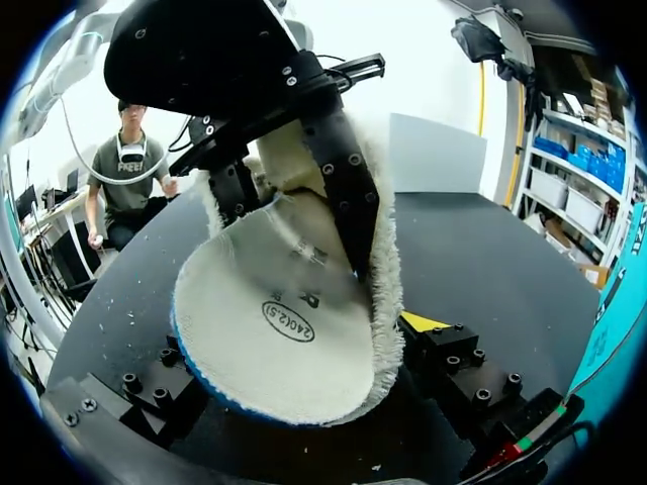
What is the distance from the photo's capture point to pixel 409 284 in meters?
0.161

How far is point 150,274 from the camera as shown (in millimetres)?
154

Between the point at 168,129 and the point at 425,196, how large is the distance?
1736 mm

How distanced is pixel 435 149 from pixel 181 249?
0.426m

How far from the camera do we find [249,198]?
0.104 metres

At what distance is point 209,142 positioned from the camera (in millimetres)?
89

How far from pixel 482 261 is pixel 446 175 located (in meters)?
0.253

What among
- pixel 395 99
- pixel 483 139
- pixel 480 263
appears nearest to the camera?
pixel 480 263

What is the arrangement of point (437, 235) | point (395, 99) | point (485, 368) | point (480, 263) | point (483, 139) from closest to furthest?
point (485, 368) → point (480, 263) → point (437, 235) → point (483, 139) → point (395, 99)

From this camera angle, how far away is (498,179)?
60.30 inches

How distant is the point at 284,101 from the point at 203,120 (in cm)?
4.5

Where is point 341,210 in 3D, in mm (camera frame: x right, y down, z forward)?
(7, -13, 92)

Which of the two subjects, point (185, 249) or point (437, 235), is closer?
point (185, 249)

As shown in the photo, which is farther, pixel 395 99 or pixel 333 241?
pixel 395 99

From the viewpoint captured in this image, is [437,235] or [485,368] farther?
[437,235]

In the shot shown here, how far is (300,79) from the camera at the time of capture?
7.4 cm

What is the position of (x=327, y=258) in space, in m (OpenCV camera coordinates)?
(0.001, 0.008, 0.096)

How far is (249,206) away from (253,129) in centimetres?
3.9

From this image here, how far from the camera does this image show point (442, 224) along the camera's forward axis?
0.849ft

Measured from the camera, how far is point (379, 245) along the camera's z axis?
9.3 cm

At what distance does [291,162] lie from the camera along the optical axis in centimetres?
10.5

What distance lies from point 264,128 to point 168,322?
141 millimetres

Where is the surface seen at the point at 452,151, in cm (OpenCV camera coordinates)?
(25.3, -17.8, 34.5)
